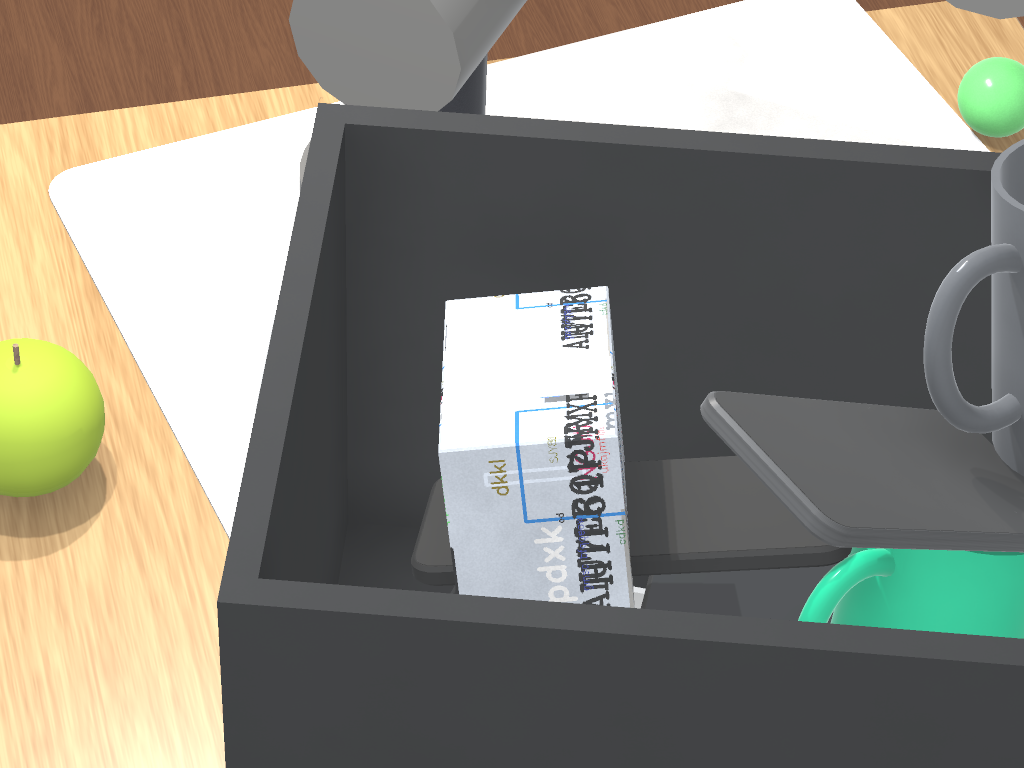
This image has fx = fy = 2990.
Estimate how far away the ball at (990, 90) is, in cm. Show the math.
Actual size ≈ 3.8 cm
Opposite edges: (990, 58), (990, 136)
Apparent size = 136 - 58 = 78 px
Distance from the camera = focal length × actual size / apparent size = 2990 × 3.8 / 78 = 145.7 cm
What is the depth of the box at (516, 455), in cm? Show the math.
Actual size ≈ 6.3 cm
Opposite edges: (440, 462), (622, 446)
Apparent size = √((622 - 440)² + (462 - 446)²) = 183 px
Distance from the camera = focal length × actual size / apparent size = 2990 × 6.3 / 183 = 102.9 cm
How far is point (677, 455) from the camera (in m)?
1.238
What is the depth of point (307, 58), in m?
1.332
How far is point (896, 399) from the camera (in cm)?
120.7
